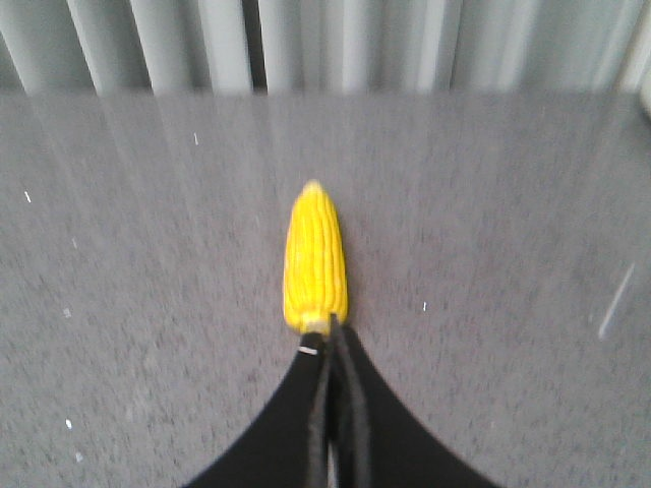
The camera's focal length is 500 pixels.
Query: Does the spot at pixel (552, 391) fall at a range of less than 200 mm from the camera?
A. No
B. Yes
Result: A.
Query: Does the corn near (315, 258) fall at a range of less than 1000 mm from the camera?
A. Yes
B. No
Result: A.
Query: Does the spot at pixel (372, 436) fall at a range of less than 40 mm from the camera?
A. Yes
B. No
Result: B.
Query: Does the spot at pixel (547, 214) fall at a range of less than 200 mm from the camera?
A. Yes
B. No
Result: B.
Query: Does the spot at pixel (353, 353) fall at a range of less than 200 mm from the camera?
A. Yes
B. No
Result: A.
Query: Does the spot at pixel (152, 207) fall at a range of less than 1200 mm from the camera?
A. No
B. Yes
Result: B.
